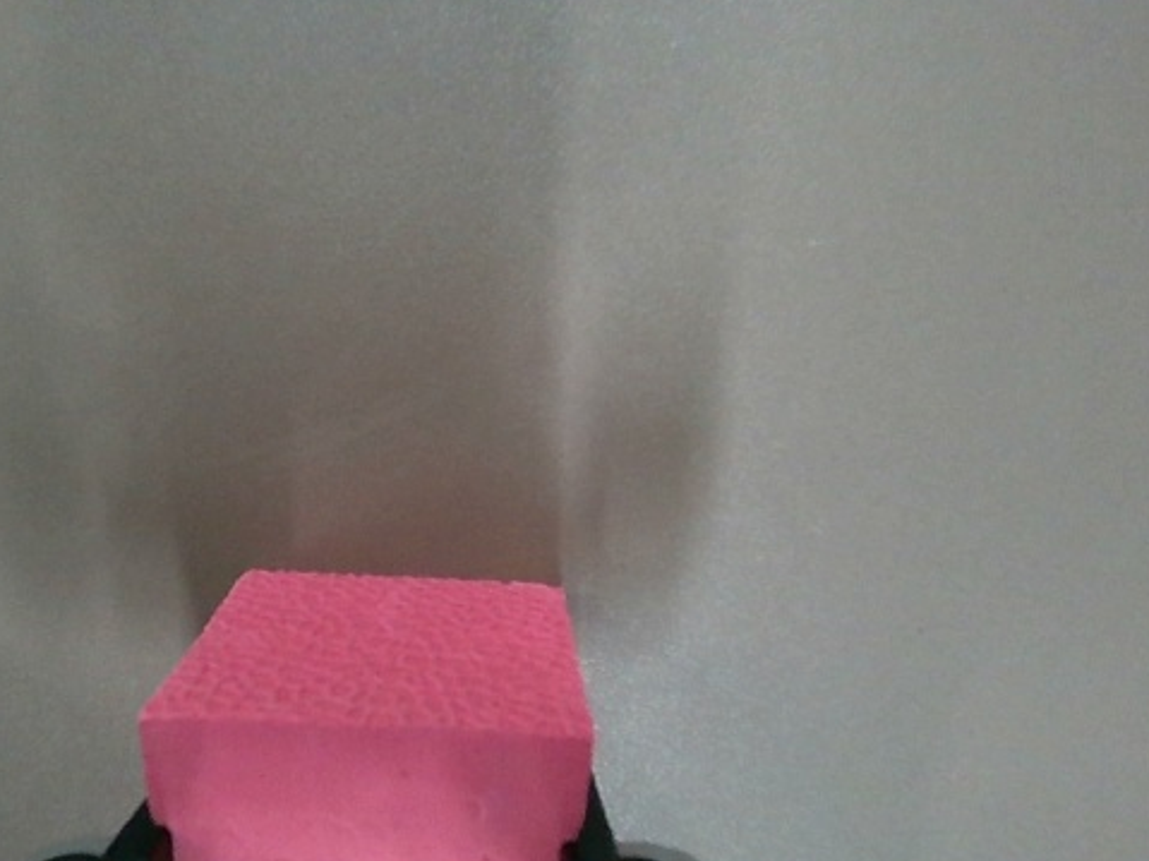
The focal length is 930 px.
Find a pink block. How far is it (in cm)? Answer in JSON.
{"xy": [370, 742], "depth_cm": 12.1}
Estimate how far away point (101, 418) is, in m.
0.17
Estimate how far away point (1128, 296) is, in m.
0.16
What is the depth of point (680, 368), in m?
0.16
